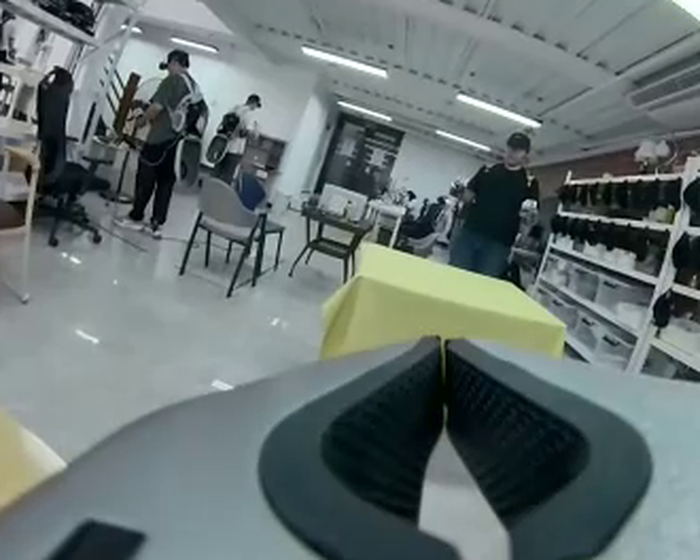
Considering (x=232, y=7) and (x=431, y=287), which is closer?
(x=431, y=287)

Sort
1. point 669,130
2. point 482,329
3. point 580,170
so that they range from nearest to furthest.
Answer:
point 482,329, point 669,130, point 580,170

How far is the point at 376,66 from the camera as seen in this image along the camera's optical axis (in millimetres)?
3462

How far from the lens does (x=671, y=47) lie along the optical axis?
1.224 metres

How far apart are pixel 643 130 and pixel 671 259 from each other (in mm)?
2334

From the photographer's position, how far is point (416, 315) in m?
1.077

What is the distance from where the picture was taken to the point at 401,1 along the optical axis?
2.193 meters

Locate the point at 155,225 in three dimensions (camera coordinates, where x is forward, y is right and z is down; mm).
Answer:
(3102, -1915, -427)

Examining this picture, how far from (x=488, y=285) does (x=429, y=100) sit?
3.594 metres

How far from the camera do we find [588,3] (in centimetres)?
131.8

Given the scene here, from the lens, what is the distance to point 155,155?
2.858 meters

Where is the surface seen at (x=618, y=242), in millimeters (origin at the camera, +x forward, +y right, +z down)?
(2246, 2365, -195)

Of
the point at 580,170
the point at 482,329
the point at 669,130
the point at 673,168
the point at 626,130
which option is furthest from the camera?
the point at 580,170

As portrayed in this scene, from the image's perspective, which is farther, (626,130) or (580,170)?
(580,170)

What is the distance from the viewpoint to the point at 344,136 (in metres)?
4.479

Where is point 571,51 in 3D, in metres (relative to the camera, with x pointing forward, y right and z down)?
(2.024, 2.045, -2.110)

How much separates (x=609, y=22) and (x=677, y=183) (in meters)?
1.441

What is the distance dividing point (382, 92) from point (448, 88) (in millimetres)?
968

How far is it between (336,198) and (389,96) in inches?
85.01

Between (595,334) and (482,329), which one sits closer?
(482,329)

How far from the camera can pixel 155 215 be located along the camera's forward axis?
10.093ft

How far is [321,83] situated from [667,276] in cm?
480.9

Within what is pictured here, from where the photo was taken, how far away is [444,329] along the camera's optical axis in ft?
3.534
